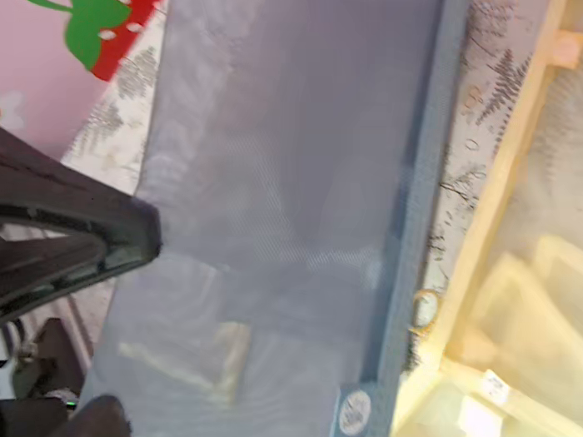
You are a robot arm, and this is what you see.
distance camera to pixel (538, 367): 29cm.
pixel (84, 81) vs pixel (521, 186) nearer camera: Pixel (521, 186).
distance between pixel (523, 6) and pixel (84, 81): 52cm.
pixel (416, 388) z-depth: 33cm.
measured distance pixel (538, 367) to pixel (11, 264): 25cm.
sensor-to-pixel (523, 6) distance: 32cm.
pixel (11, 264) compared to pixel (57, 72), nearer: Pixel (11, 264).
